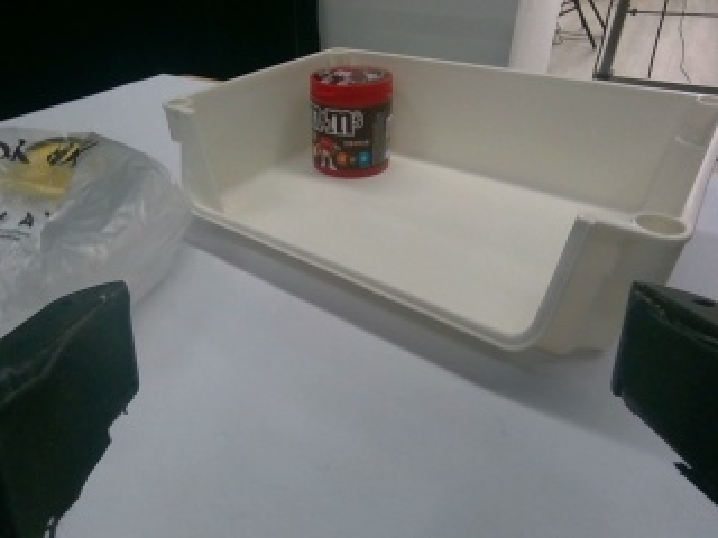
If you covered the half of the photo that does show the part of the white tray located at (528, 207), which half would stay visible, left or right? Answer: left
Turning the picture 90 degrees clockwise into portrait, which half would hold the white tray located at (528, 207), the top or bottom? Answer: bottom
